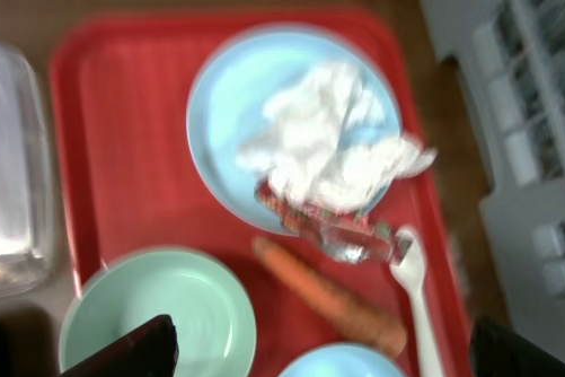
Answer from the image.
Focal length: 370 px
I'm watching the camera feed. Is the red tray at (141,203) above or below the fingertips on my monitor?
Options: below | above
above
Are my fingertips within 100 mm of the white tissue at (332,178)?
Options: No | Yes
No
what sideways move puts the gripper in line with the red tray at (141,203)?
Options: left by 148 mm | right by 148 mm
left by 148 mm
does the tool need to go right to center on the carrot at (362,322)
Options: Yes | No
Yes
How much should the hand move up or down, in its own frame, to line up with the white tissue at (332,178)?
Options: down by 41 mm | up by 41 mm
down by 41 mm
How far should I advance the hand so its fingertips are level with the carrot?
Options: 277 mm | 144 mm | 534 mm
144 mm
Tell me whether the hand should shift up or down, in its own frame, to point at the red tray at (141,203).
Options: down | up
down
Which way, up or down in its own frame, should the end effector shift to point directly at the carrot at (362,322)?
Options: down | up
down
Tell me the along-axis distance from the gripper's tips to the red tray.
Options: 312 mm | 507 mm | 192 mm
192 mm
